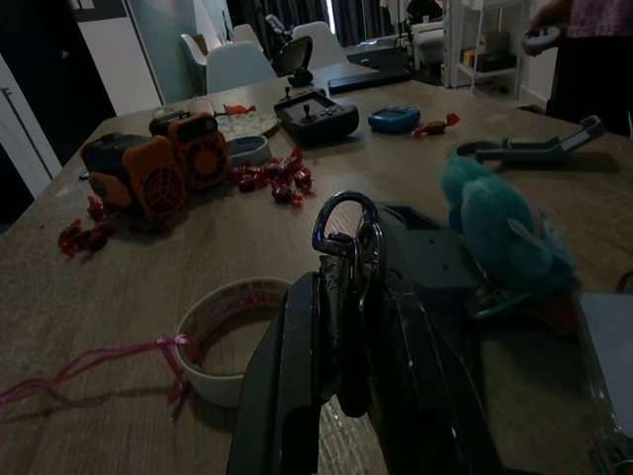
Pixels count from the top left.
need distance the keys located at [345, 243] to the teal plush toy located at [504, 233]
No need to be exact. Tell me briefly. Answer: Roughly 124 millimeters.
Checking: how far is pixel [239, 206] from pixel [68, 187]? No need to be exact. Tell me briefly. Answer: approx 309 millimeters
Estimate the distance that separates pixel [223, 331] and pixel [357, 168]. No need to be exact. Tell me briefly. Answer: 256 millimeters
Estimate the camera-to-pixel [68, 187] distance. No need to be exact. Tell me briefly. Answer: It's roughly 559 millimeters from the lens.
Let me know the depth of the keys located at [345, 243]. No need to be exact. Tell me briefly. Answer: Depth: 98 millimeters.
